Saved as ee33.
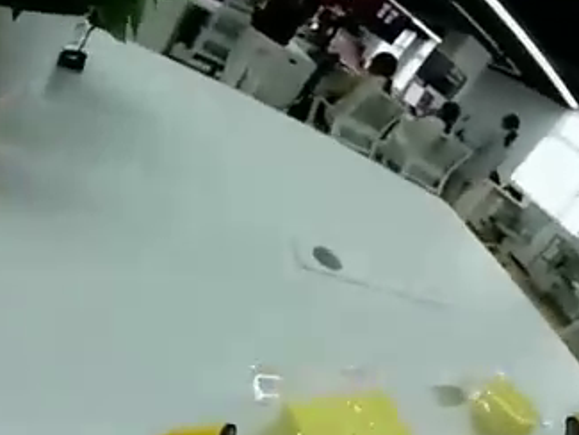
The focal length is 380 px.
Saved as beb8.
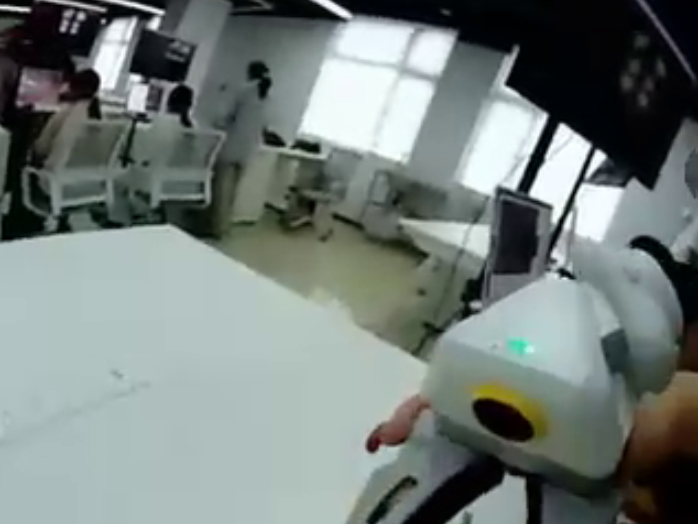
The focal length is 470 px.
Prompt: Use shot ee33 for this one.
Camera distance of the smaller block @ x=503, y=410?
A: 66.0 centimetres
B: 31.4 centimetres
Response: B

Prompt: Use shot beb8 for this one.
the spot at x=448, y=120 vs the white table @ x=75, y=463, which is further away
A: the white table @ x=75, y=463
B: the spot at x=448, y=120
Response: B

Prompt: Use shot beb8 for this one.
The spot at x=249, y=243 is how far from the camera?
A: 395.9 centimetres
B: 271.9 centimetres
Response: A

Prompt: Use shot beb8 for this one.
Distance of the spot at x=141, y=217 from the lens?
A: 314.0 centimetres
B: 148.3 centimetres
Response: A

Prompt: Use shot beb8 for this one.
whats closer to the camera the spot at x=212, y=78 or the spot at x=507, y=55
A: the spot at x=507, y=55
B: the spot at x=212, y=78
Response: A

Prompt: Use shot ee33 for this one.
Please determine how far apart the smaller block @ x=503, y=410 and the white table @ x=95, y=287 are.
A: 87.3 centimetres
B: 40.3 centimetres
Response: B

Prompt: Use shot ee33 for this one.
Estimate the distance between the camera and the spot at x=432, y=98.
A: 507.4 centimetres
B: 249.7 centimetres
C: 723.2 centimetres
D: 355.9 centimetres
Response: D

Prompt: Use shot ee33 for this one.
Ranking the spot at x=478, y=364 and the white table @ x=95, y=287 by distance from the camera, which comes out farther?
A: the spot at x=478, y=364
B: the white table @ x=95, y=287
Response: A

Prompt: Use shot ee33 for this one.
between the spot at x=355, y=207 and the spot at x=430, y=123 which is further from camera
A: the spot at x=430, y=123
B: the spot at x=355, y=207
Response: A

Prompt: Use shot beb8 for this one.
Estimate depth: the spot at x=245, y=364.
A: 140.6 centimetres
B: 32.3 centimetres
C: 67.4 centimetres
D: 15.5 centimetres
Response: C

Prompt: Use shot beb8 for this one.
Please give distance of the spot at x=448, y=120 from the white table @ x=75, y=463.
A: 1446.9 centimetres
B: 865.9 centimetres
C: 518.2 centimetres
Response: C

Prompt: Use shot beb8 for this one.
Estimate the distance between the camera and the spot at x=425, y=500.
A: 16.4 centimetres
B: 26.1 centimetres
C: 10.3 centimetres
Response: A

